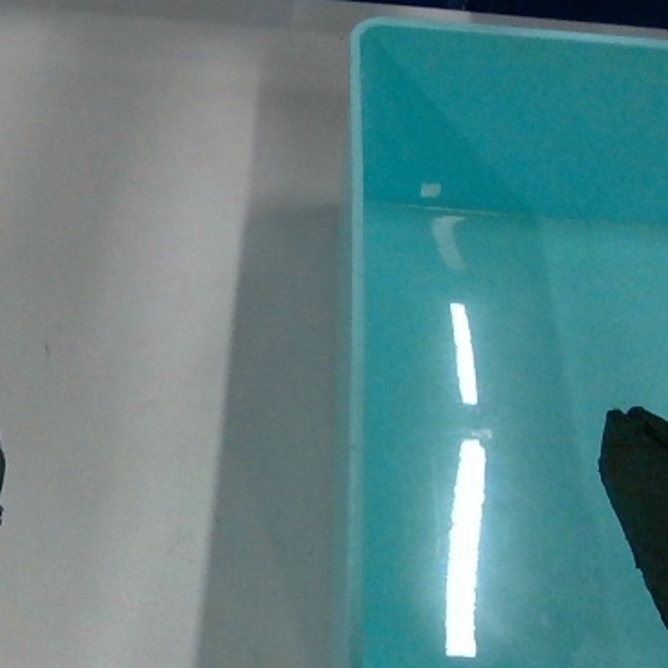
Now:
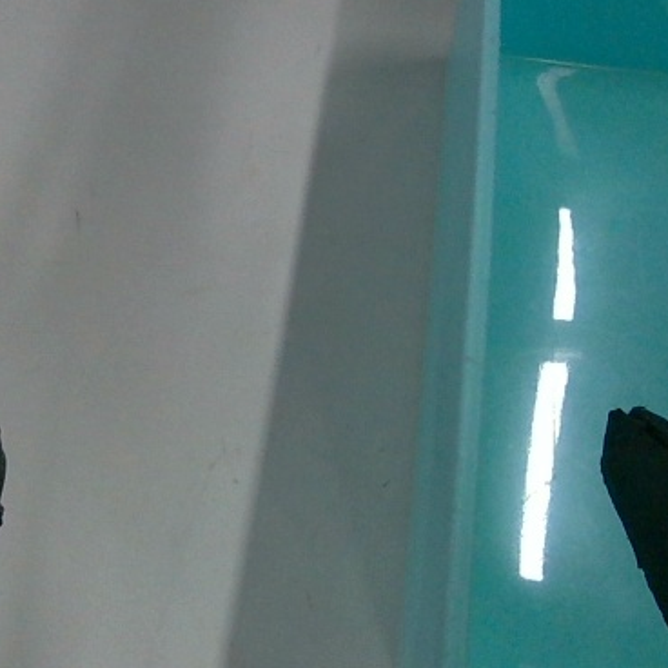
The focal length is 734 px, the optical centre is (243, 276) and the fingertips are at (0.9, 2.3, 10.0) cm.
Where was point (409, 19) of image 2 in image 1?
[308, 174]
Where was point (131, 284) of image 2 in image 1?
[94, 401]
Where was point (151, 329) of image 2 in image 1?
[112, 437]
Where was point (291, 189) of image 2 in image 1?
[221, 318]
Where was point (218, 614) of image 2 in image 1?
out of view
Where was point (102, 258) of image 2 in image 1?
[68, 381]
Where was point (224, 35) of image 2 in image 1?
[158, 190]
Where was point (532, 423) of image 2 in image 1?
[453, 492]
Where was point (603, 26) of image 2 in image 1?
[449, 181]
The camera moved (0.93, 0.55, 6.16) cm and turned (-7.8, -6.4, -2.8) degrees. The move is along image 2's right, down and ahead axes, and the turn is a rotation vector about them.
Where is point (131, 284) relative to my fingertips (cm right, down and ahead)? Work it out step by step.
Same point in image 1: (94, 401)
Lens distortion: small
Corrected for the turn = (94, 401) rotated by (7.8, 6.4, 2.8) degrees = (176, 293)
Shift in x = 176 − 131 = 45 px
Pixels from centre = 176 − 243 = -67 px
Depth = (focal length × move right − pixels from centre × move ahead) / shift = (734 × 0.93 − (-67) × 6.16) / 45 = (682.62 − (-412.72)) / 45 = 1095.34 / 45 = 24.3 cm
Right of the camera = (x − centre x) × depth / focal length = (131 − 243) × 24.3 / 734 = -3.7 cm
Down from the camera = (y − centre y) × depth / focal length = (284 − 276) × 24.3 / 734 = 0.3 cm
Offset = (right, down, depth) − fingertips = (-3.7, 0.3, 24.3) − (0.9, 2.3, 10.0) = (-4.6, -2.0, 14.3) cm
If I closed now, would that point be between the fingertips? no
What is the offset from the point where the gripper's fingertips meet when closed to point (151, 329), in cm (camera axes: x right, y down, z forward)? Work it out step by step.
Same point in image 1: (112, 437)
Lens distortion: small
Corrected for the turn = (112, 437) rotated by (7.8, 6.4, 2.8) degrees = (192, 329)
Shift in x = 192 − 151 = 41 px
Pixels from centre = 192 − 243 = -51 px
Depth = (focal length × move right − pixels from centre × move ahead) / shift = (734 × 0.93 − (-51) × 6.16) / 41 = (682.62 − (-314.16)) / 41 = 996.78 / 41 = 24.3 cm
Right of the camera = (x − centre x) × depth / focal length = (151 − 243) × 24.3 / 734 = -3.0 cm
Down from the camera = (y − centre y) × depth / focal length = (329 − 276) × 24.3 / 734 = 1.8 cm
Offset = (right, down, depth) − fingertips = (-3.0, 1.8, 24.3) − (0.9, 2.3, 10.0) = (-3.9, -0.5, 14.3) cm
If I closed now, would that point be between the fingertips? no
